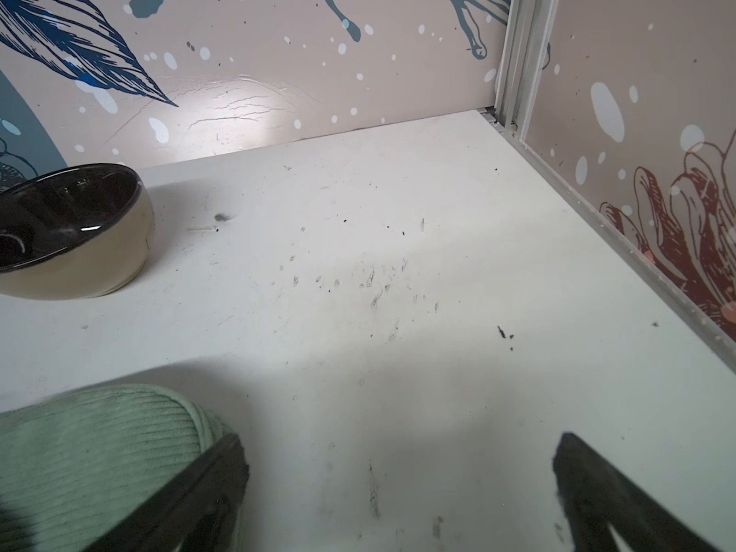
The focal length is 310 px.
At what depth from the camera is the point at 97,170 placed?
0.890 feet

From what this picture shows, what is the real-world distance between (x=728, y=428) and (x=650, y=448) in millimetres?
46

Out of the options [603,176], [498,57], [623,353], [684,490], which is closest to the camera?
[684,490]

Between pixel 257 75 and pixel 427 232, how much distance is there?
0.982 feet

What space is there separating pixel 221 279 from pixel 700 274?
0.40 m

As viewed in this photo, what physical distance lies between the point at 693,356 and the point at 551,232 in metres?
0.12

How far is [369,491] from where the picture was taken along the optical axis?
157 millimetres

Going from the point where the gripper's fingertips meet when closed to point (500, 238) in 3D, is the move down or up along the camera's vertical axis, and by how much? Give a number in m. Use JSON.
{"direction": "up", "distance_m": 0.080}

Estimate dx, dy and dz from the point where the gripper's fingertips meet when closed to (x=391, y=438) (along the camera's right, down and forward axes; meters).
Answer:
(0.003, 0.033, 0.075)

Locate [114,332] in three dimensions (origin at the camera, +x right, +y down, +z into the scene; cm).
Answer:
(-17.7, 3.7, 23.9)

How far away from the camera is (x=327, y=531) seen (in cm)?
14.9

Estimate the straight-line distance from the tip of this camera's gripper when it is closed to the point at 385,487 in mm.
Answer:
78

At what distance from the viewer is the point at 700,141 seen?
21.4cm

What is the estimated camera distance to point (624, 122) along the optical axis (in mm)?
273

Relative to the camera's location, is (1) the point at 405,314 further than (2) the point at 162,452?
Yes

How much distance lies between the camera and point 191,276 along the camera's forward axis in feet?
0.87

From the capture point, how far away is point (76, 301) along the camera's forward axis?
26.4cm

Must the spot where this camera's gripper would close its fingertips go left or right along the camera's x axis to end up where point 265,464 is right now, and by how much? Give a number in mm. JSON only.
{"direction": "left", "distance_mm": 64}

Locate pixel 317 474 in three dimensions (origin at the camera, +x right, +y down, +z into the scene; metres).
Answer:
(-0.025, 0.095, 0.165)

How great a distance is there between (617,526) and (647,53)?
0.34 meters

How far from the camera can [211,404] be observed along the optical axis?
0.20m

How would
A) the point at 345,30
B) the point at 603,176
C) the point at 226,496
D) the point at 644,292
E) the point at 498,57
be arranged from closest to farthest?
the point at 226,496
the point at 644,292
the point at 603,176
the point at 345,30
the point at 498,57

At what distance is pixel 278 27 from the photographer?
0.37 metres

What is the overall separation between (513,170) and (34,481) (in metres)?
0.40

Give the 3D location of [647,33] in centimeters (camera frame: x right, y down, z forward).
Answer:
(23.7, -19.1, 23.6)

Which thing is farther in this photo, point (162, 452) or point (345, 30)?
point (345, 30)
